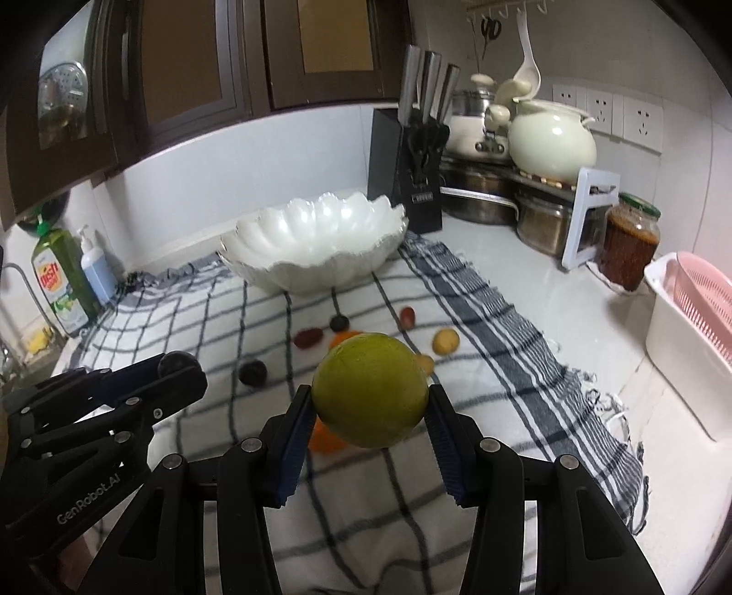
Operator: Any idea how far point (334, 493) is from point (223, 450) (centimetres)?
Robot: 10.3 centimeters.
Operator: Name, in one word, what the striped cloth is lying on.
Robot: Countertop
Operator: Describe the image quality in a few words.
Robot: Evenly lit, slightly soft, wide-angle distortion
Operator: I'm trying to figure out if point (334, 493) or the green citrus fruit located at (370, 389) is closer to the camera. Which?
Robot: The green citrus fruit located at (370, 389).
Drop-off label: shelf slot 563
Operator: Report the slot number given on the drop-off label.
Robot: The drop-off label gives slot number 563.
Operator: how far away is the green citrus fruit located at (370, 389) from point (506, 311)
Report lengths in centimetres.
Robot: 25.4 centimeters.
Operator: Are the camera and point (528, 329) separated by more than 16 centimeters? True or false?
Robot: True.
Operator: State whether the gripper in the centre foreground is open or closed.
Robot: It is partly open, with its jaws held apart around a round green fruit.
